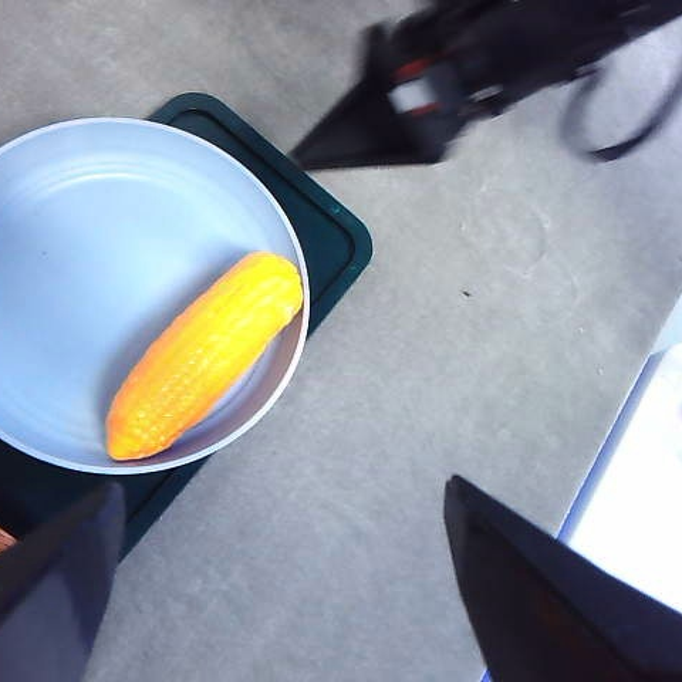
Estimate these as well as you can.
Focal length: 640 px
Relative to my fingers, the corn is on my left.
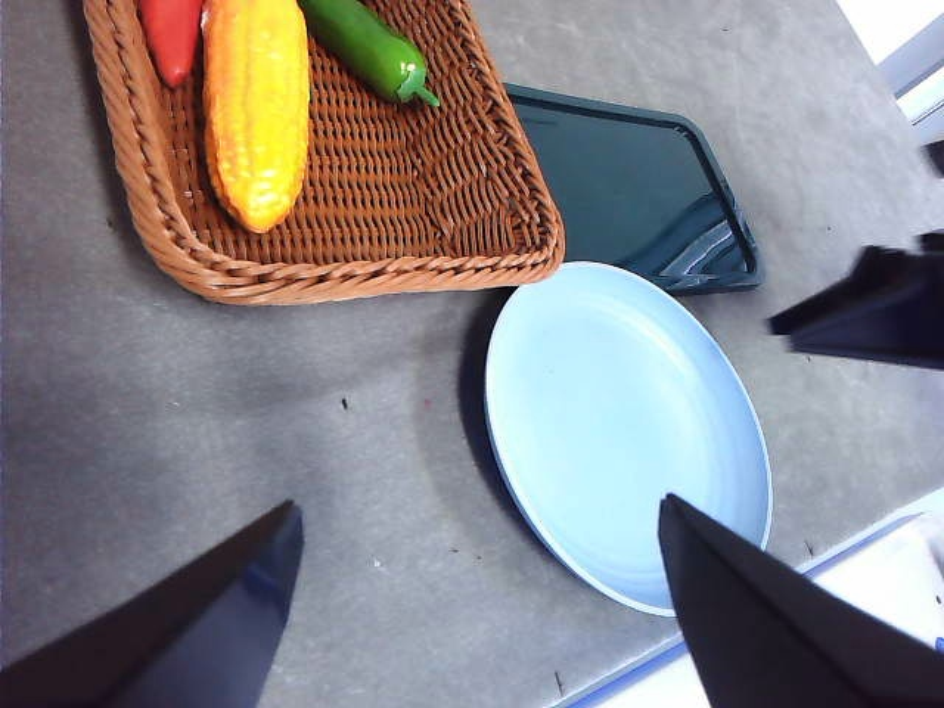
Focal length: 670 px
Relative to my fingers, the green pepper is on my left.
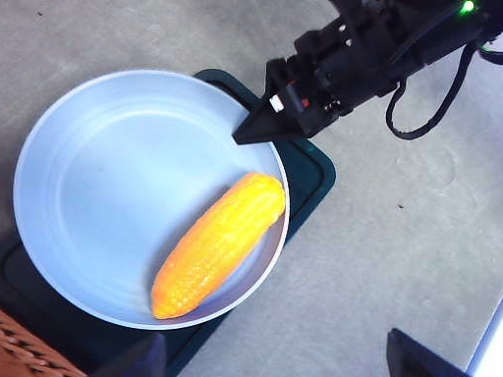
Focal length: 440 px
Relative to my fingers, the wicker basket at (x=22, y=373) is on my left.
